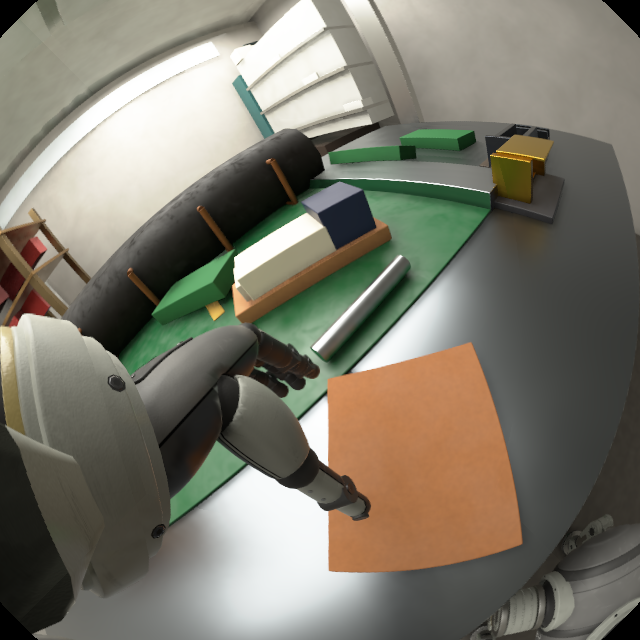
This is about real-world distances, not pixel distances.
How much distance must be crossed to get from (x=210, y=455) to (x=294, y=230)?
369mm

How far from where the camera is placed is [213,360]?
0.075m

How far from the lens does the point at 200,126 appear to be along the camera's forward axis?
6.915 feet

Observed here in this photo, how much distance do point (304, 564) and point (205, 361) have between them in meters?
0.246

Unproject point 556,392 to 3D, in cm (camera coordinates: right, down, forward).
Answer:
(23.6, 7.2, 17.2)

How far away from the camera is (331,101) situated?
152.1 cm

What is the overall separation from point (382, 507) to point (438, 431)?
0.080 metres

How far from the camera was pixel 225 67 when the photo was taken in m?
1.837

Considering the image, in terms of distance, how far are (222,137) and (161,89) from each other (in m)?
1.014

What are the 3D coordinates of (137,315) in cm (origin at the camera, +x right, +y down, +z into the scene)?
(-53.3, -1.3, 62.0)

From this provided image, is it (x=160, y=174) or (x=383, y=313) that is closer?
(x=383, y=313)

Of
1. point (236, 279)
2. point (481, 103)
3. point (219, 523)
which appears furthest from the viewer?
point (481, 103)

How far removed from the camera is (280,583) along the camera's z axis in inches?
6.24

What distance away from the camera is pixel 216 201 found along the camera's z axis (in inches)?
24.81

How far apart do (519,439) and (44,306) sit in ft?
7.665

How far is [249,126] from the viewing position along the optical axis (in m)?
2.417

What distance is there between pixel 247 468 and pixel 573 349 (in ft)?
1.323

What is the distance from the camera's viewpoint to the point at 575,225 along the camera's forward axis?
10.52 inches

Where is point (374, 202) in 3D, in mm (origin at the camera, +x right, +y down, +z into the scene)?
(126, -273, 545)

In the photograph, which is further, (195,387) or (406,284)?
(406,284)

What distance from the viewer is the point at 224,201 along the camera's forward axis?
64.0 cm

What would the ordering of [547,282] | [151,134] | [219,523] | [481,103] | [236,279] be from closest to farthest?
1. [219,523]
2. [547,282]
3. [236,279]
4. [481,103]
5. [151,134]

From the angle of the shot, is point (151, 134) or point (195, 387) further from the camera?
point (151, 134)
